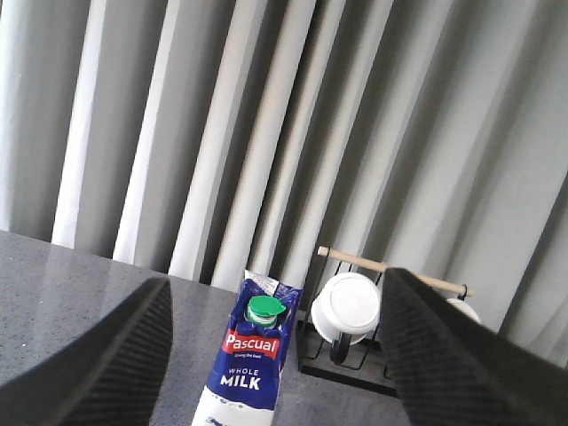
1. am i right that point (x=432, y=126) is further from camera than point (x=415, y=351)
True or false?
True
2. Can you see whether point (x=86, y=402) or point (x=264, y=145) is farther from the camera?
Point (x=264, y=145)
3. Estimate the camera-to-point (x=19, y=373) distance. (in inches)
About 19.8 inches
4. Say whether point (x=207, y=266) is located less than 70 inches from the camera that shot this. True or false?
True
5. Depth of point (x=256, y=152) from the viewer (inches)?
About 30.5 inches
